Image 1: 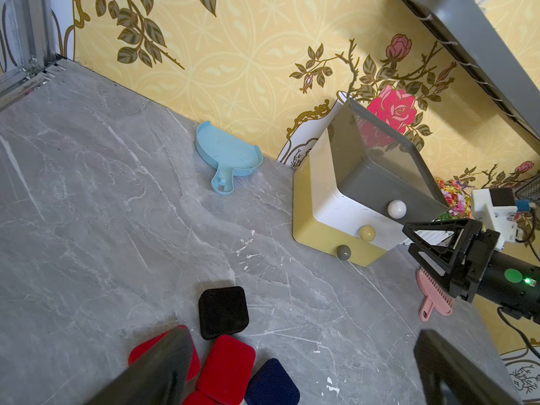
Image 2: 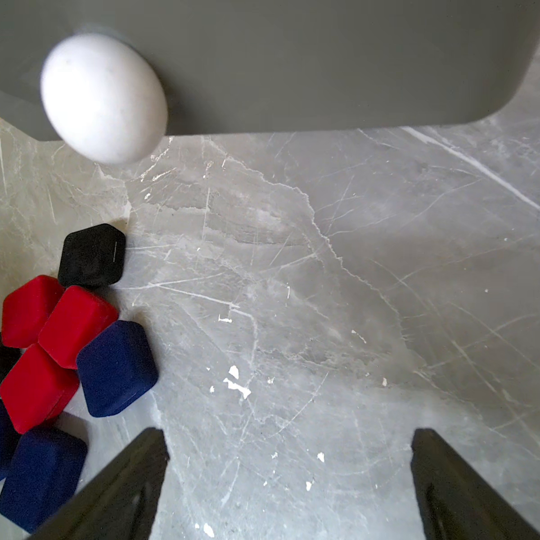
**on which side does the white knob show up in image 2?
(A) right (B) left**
(B)

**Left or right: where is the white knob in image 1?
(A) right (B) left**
(A)

